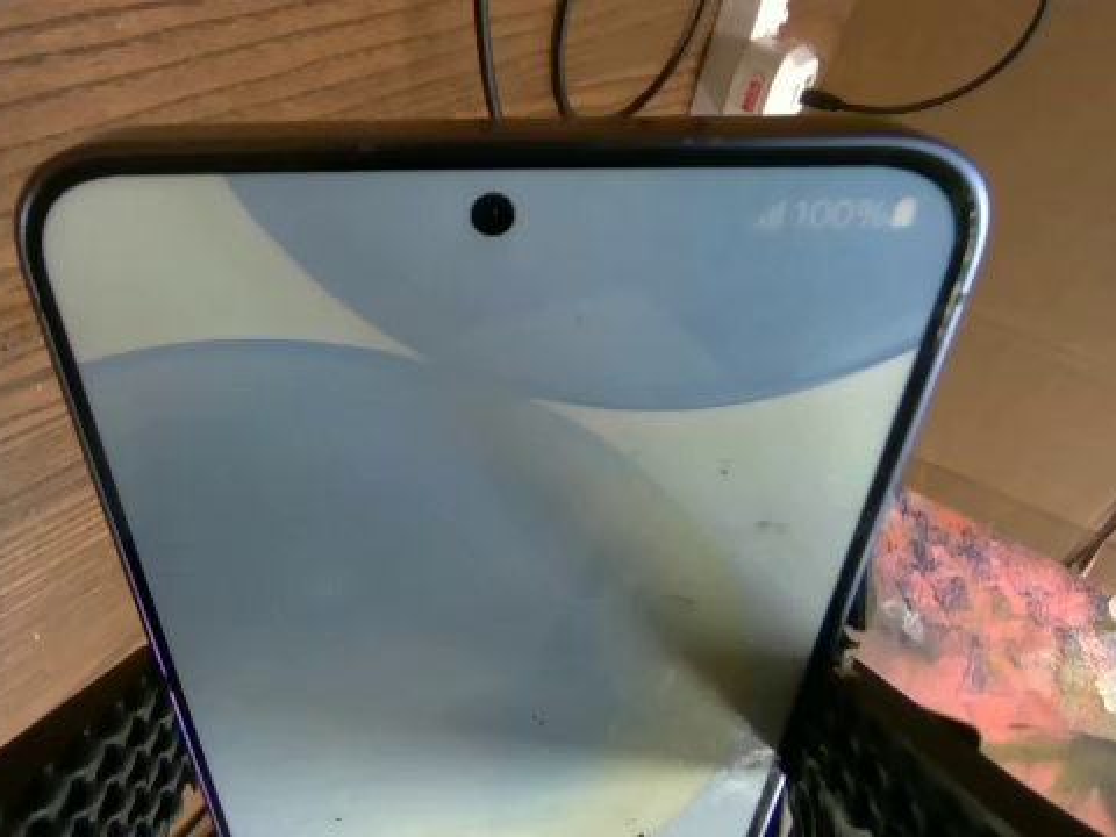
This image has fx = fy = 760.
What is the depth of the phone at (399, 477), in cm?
6.8
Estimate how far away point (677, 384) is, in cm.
6.2
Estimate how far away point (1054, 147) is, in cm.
65.5
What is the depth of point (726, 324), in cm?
6.0
